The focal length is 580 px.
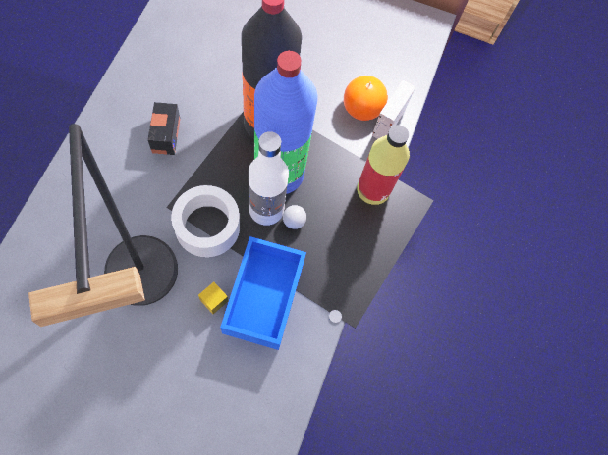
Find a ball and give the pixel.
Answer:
[295, 217]

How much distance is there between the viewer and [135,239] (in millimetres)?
940

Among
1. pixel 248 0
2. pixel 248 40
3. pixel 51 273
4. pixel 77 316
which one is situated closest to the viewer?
pixel 77 316

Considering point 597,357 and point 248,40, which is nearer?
point 248,40

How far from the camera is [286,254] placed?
935 mm

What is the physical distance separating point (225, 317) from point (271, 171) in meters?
0.233

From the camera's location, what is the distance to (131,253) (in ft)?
2.861

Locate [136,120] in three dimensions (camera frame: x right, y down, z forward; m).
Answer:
(-0.303, -0.194, 1.041)

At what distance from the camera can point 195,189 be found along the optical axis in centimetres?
94.7

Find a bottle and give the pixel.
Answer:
[384, 166]

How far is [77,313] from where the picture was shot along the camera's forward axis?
0.483m

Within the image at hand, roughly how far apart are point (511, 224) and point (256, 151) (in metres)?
1.327

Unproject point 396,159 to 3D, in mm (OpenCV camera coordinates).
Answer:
(138, -102, 880)

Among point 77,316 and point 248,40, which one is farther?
point 248,40

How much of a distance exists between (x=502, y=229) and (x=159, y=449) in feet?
4.820

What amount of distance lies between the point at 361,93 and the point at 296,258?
313 millimetres

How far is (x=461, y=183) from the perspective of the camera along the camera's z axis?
6.660 feet

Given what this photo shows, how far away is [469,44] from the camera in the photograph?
2.251 m

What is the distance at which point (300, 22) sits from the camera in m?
1.149

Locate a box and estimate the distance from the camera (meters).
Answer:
(164, 128), 0.985 meters
